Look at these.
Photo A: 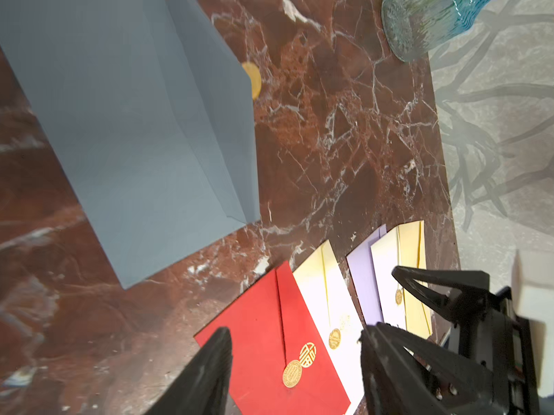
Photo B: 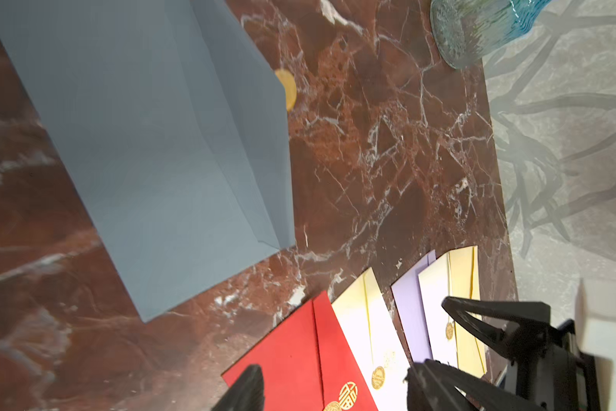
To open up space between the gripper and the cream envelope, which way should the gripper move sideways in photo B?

left

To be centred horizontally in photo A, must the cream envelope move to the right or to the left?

left

